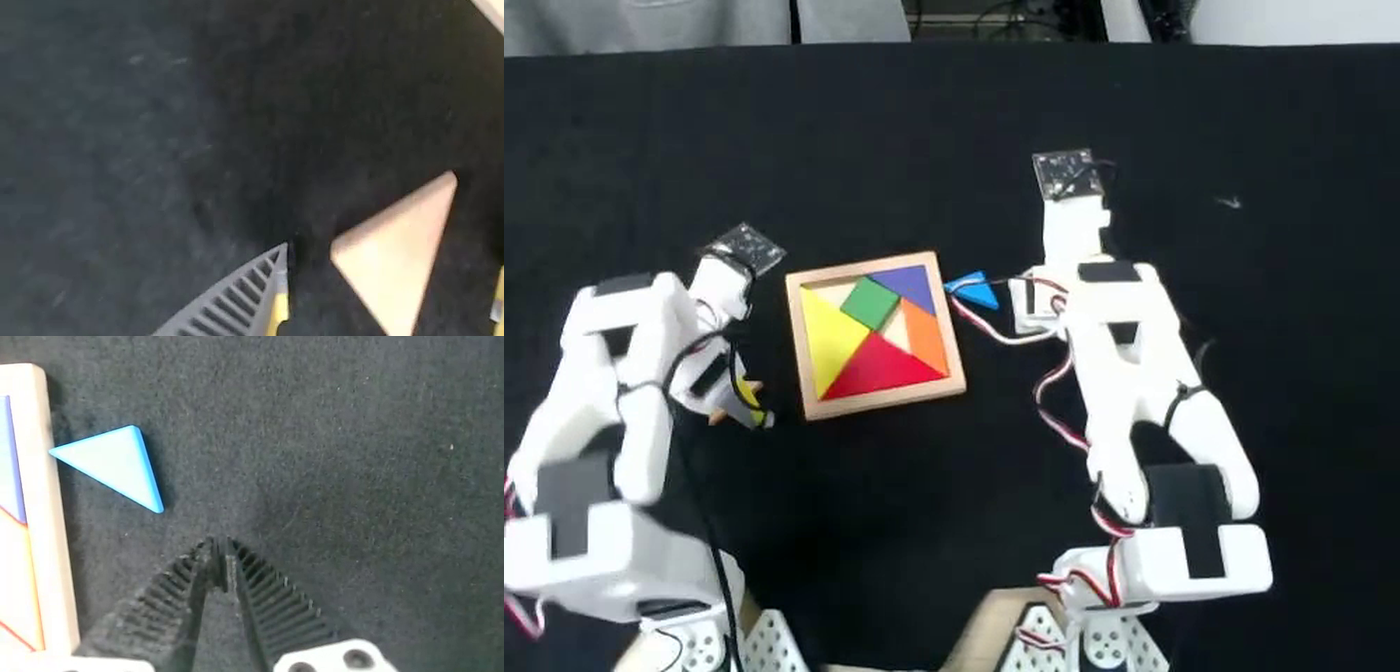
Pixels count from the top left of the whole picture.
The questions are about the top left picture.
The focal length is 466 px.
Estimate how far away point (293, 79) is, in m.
0.10
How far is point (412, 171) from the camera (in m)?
0.11
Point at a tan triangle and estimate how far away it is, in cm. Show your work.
Pixel: (395, 257)
Endpoints: (338, 237), (432, 265)
Apparent size = √((432 − 338)² + (265 − 237)²) = 98 px
Physical size ≈ 2.4 cm
Distance = focal length × physical size / apparent size = 466 × 2.4 / 98 = 11.4 cm
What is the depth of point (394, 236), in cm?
11.0
